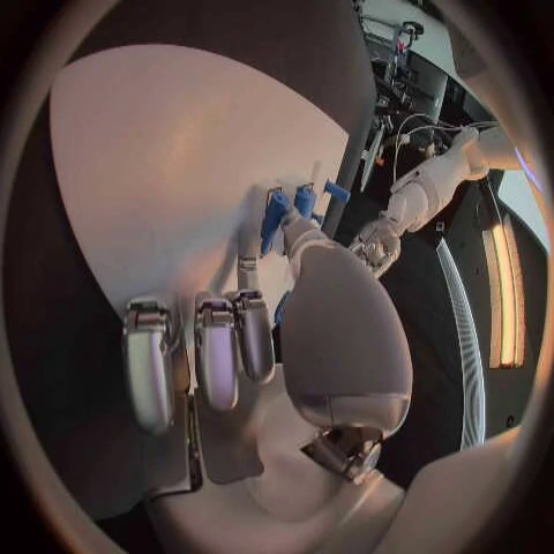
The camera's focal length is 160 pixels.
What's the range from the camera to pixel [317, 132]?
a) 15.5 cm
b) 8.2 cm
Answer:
a
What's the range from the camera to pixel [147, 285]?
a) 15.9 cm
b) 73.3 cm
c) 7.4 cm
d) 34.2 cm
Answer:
c
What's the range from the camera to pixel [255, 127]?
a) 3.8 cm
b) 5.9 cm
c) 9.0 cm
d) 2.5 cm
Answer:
c
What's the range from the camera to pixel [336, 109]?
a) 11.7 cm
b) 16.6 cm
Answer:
b
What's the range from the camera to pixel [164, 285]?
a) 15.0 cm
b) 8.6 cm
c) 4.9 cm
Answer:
b
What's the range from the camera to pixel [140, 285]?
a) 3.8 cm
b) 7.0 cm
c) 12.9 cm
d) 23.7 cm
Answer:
b
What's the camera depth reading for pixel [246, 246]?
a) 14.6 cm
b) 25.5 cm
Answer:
a
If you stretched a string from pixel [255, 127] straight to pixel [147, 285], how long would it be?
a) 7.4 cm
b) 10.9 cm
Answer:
b
